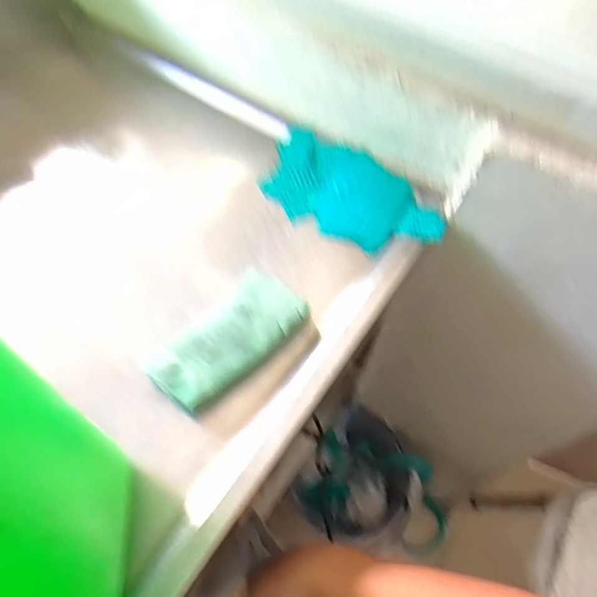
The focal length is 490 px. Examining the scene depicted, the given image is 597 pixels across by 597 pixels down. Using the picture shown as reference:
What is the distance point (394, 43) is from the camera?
0.451m

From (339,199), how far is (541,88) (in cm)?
21.5

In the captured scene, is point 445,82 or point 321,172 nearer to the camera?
point 445,82

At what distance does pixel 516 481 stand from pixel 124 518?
4.363 feet

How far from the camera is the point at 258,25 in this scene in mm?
528

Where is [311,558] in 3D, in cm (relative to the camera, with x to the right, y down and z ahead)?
(1.2, 23.6, 44.1)

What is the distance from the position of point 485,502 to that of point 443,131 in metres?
1.063

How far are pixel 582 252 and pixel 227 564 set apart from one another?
610mm

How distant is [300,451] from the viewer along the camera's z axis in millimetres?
792

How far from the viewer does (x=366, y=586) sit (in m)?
0.405

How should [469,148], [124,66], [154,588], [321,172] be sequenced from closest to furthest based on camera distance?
[154,588] → [469,148] → [321,172] → [124,66]

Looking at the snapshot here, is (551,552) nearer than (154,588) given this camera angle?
No

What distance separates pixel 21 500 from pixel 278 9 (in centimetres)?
48.6

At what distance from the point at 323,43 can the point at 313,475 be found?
0.801 meters

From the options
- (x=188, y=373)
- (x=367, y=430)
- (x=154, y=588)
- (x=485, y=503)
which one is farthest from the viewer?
(x=485, y=503)

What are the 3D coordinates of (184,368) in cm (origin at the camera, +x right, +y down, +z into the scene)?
(-9.6, 5.9, 41.1)

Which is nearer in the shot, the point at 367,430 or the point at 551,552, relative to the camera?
the point at 551,552

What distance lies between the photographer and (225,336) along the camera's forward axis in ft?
1.404

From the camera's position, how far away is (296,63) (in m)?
0.528

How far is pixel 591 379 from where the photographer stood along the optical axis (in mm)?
616

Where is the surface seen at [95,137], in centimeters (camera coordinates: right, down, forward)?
(-26.3, -20.8, 62.8)

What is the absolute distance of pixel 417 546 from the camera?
4.088 feet

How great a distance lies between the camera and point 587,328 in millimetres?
526
